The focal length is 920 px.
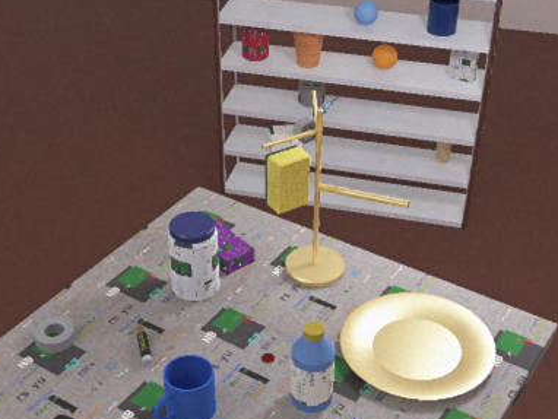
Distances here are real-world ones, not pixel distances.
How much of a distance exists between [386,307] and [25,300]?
131.5 cm

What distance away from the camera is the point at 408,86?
2573 mm

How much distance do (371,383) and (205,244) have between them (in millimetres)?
351

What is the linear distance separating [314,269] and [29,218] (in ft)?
4.83

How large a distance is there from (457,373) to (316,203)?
1.198 feet

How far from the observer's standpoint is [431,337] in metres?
1.48

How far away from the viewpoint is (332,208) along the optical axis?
9.416ft

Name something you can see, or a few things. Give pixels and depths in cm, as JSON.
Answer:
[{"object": "jar", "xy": [193, 256], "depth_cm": 149.3}, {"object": "plate", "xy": [417, 346], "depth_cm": 146.1}]

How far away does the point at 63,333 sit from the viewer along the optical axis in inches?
57.53

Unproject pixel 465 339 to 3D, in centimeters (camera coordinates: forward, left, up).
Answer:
(147.0, -30.1, -21.0)

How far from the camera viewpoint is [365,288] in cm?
158.6

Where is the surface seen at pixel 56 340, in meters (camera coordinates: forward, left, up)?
(1.447, 0.354, -0.209)

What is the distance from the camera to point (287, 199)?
4.743 feet

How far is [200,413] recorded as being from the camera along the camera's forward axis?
1.32 m

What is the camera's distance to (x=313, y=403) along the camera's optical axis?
1.34 m
